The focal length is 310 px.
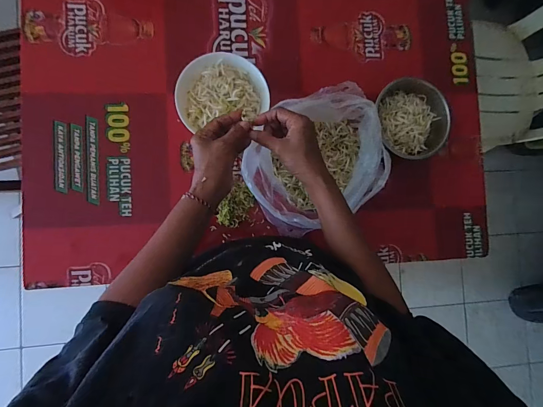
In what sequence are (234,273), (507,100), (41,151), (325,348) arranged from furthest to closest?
(507,100), (41,151), (234,273), (325,348)

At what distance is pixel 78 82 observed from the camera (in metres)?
0.499

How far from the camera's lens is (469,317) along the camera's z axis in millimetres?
1451

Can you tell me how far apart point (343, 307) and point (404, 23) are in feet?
1.895

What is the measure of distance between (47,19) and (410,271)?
1458 millimetres

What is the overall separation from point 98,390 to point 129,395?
23mm

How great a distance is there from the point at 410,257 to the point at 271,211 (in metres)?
0.286

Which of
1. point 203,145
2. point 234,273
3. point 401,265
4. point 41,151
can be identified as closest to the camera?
point 234,273

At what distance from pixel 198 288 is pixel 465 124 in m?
0.589

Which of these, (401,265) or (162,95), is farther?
(401,265)

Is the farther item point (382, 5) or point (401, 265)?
point (401, 265)

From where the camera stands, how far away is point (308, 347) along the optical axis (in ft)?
0.762

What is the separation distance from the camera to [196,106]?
48.2 centimetres

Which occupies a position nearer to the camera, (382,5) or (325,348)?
(325,348)

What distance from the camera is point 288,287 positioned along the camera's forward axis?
0.961ft

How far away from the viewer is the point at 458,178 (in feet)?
1.948

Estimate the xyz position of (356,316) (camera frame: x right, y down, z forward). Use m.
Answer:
(0.071, 0.094, 0.257)

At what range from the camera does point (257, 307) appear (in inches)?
10.53

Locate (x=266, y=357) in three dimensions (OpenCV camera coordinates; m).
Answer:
(-0.004, 0.114, 0.227)

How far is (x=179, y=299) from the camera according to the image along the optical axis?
0.839ft

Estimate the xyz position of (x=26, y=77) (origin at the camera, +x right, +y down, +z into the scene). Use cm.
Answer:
(-38.7, -20.0, 48.6)

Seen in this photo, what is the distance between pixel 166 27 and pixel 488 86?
3.916ft

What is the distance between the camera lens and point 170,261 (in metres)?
0.347
